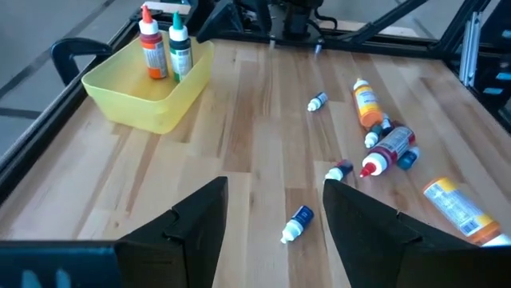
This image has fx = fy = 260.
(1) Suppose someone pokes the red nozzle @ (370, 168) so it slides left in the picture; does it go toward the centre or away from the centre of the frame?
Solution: Toward the centre.
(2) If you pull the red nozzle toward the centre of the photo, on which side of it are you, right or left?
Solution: Left.
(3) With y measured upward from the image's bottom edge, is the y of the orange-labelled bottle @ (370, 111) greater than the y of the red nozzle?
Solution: Yes.
